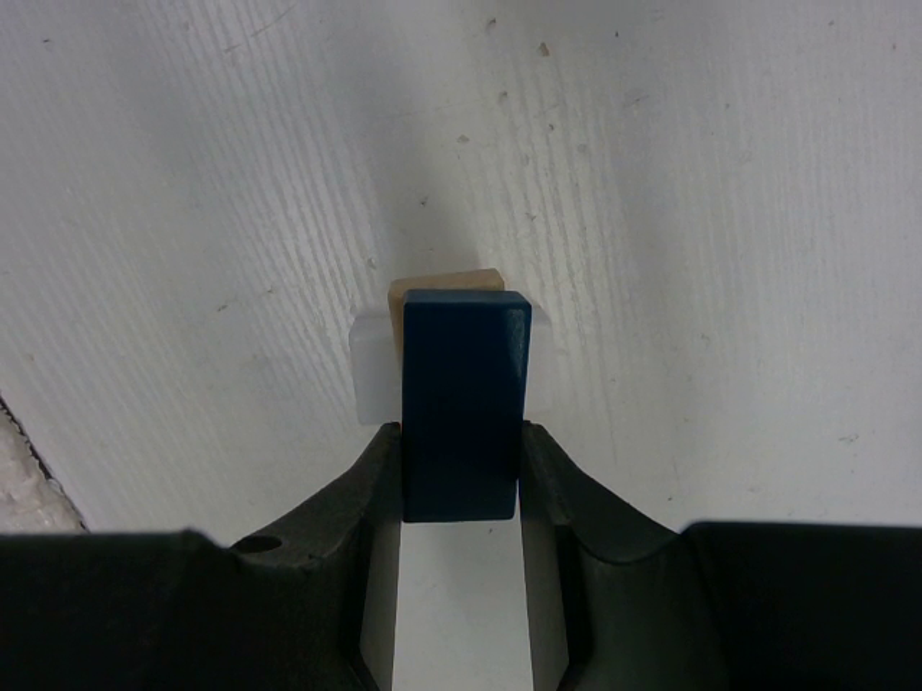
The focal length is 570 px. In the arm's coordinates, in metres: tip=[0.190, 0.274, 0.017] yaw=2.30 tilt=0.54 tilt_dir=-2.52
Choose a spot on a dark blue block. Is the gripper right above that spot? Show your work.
Dark blue block: pixel (463, 382)
Spot straight below the gripper: (467, 422)
Error right in the picture ≈ -0.002 m
Error up in the picture ≈ 0.017 m
Picture right, in the arm's axes = (cos(yaw), sin(yaw)) = (cos(2.30), sin(2.30)) = (-0.666, 0.746)
Picture up, in the arm's axes = (-sin(yaw), cos(yaw)) = (-0.746, -0.666)
Move = error right × picture right + error up × picture up = -0.002 × (-0.666, 0.746) + 0.017 × (-0.746, -0.666) = (-0.011, -0.013) m
Target = tip + move = (0.190, 0.274) + (-0.011, -0.013) = (0.179, 0.261) m
Length of the move = √((-0.011)² + (-0.013)²) = 0.017 m
Lined up (within 0.02 m)? 0.017 < 0.02, so yes
